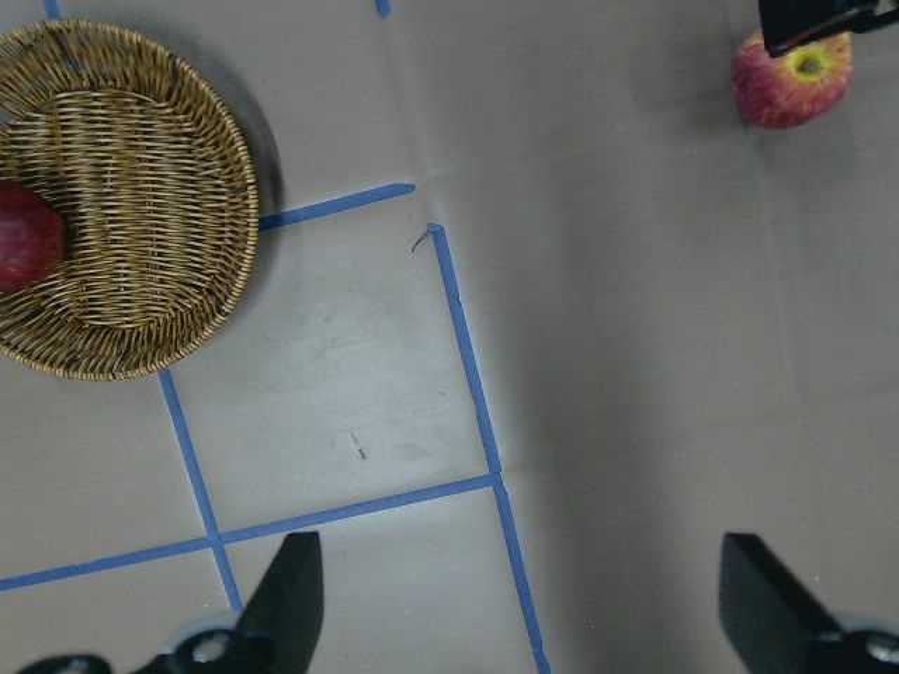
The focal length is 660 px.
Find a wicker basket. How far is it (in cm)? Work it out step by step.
Location: (114, 129)
Edge pixels: (129, 31), (129, 377)
Size in the image = 377 - 31 = 346 px
True size ≈ 23.8 cm
Depth = focal length × true size / size in the image = 660 × 23.8 / 346 = 45.4 cm
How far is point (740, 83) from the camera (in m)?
0.44
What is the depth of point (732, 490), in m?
0.52
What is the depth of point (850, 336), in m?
0.50
